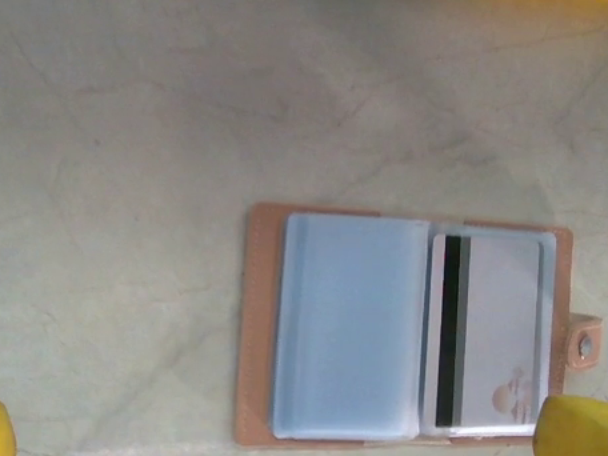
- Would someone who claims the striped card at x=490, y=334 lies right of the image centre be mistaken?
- No.
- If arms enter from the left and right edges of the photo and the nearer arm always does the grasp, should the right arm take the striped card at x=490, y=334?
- Yes.
